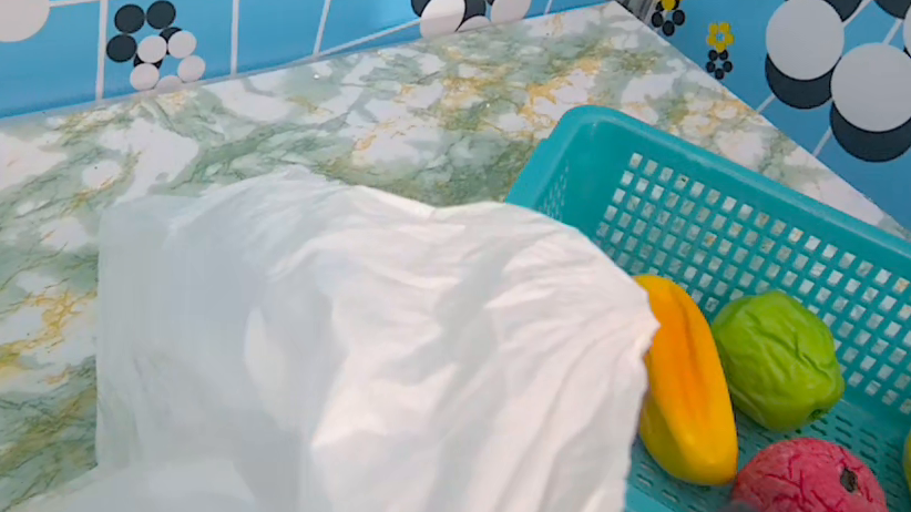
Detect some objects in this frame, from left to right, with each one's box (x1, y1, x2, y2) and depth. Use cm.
yellow mango: [637, 276, 738, 485], 41.3 cm
green cabbage: [712, 291, 846, 432], 42.9 cm

